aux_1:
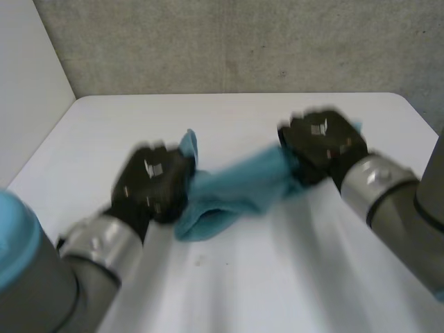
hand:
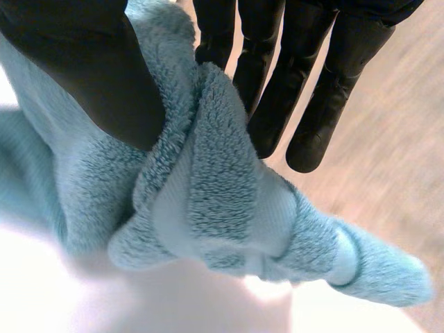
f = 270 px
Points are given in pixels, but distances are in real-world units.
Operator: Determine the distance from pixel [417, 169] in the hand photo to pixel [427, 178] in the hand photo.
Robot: 2.5 centimetres
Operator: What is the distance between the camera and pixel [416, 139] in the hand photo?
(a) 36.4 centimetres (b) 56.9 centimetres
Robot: b
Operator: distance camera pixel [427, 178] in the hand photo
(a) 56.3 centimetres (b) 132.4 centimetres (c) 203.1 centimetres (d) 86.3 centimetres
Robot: a
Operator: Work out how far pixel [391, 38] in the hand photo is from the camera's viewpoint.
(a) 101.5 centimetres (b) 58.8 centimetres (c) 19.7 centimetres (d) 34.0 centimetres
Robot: b
